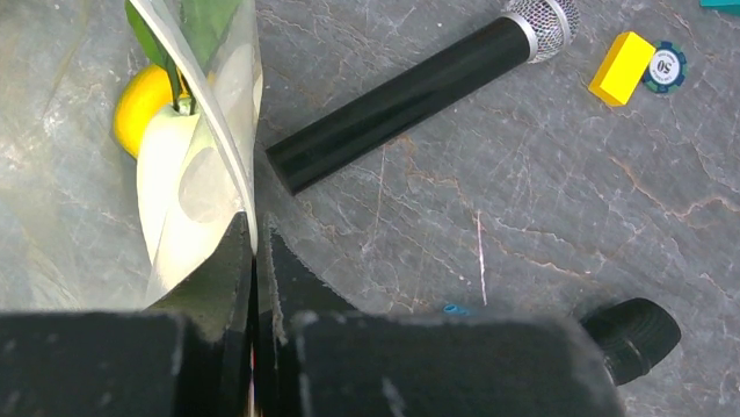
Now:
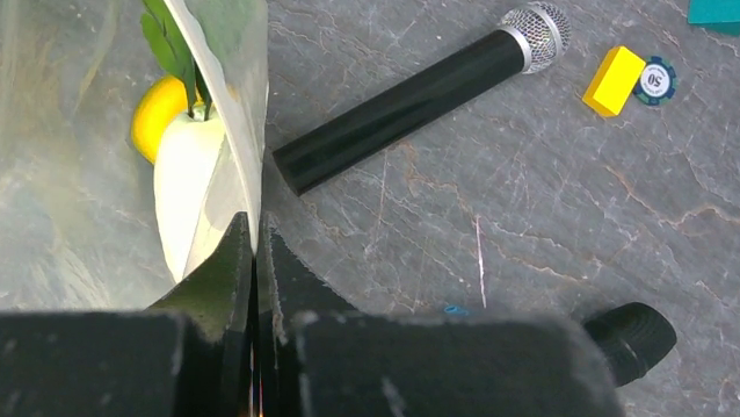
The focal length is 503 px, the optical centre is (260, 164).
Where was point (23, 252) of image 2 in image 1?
[6, 258]
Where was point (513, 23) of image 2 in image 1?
[518, 10]
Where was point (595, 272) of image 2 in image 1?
[598, 266]
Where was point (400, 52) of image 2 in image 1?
[399, 41]
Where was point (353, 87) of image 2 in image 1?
[349, 79]
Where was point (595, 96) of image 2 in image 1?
[602, 85]
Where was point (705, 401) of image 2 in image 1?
[706, 393]
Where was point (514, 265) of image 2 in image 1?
[516, 261]
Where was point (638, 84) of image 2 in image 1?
[647, 71]
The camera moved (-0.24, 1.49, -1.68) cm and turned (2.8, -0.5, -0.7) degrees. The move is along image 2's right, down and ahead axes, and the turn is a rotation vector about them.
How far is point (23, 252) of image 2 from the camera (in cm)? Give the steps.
Same point in image 1: (6, 258)
Lens distortion: small
Corrected for the turn = (6, 258) rotated by (-2.8, 0.5, 0.7) degrees = (8, 280)
Shift in y = 280 - 252 = 28 px
Pixels from centre = 280 - 164 = 116 px
Depth = (focal length * move down - pixels from centre * move ahead) / shift = (503 * 1.49 - 116 * (-1.68)) / 28 = (749.47 - (-194.88)) / 28 = 944.35 / 28 = 33.7 cm
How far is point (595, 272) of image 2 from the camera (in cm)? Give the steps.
Same point in image 1: (598, 266)
Lens distortion: small
Corrected for the turn = (598, 266) rotated by (-2.8, 0.5, 0.7) degrees = (607, 297)
Shift in y = 297 - 272 = 25 px
Pixels from centre = 297 - 164 = 133 px
Depth = (focal length * move down - pixels from centre * move ahead) / shift = (503 * 1.49 - 133 * (-1.68)) / 25 = (749.47 - (-223.44)) / 25 = 972.91 / 25 = 38.9 cm
